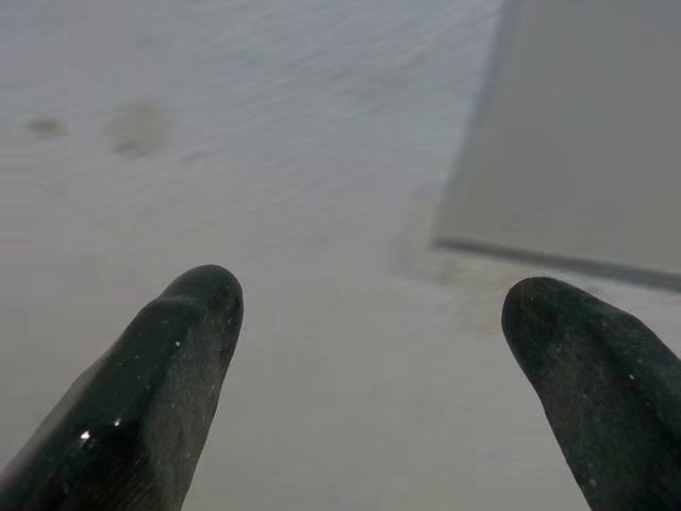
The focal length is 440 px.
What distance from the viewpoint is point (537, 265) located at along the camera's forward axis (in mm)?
193

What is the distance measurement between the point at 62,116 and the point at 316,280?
11.9 cm

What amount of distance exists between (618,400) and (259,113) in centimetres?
14.3

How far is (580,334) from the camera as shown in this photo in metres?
0.074

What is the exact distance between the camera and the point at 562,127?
0.530 ft

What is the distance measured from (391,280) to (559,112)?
0.096 meters

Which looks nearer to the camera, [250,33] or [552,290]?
[552,290]

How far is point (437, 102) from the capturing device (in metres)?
0.159

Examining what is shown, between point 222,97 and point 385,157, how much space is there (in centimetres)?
6.5

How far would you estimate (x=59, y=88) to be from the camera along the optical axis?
0.515 feet

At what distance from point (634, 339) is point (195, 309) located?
0.072 meters

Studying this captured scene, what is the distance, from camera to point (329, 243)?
19.0 centimetres

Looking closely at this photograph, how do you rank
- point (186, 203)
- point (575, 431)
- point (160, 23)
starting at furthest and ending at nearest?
point (186, 203) → point (160, 23) → point (575, 431)

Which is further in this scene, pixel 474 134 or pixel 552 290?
pixel 474 134

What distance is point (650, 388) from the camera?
0.196ft

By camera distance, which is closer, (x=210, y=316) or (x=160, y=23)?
(x=210, y=316)

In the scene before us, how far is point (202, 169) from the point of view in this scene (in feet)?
0.570

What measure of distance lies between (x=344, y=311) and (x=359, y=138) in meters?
0.083

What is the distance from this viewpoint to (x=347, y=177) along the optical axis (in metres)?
0.175

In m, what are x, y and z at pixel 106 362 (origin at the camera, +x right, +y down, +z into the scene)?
(-0.034, 0.016, 0.062)

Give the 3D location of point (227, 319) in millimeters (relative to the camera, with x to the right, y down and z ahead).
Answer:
(-24, 14, 90)

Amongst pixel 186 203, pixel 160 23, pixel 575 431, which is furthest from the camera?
pixel 186 203

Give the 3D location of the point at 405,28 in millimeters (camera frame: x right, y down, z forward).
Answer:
(21, -77, 148)
